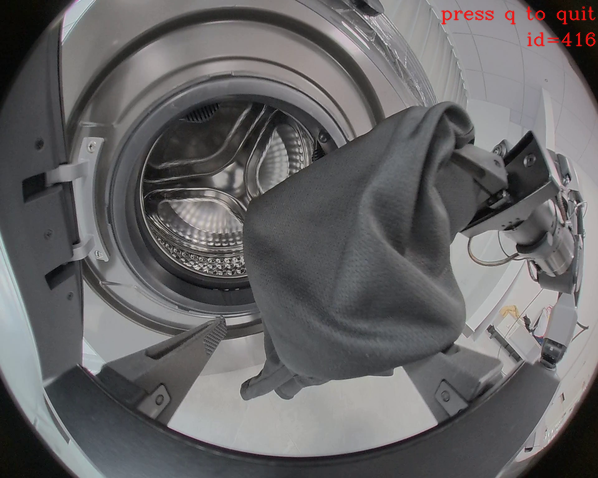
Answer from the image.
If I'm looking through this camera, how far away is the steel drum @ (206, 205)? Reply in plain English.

42.7 cm, roughly.

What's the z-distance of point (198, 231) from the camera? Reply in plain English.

Maybe 44.5 cm.

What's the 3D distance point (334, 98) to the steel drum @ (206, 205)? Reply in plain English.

approx 42.0 cm

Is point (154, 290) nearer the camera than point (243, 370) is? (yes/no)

yes

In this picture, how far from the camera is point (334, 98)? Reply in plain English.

Its depth is about 15.7 cm.

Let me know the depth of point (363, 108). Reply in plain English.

I'd say 17.9 cm.

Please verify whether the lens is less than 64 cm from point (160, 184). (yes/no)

yes

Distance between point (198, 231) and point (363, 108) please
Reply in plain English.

Around 50.4 cm, point to point.

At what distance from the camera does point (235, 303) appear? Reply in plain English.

Point (235, 303) sits about 25.8 cm away.

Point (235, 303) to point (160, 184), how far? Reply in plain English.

Around 36.8 cm.

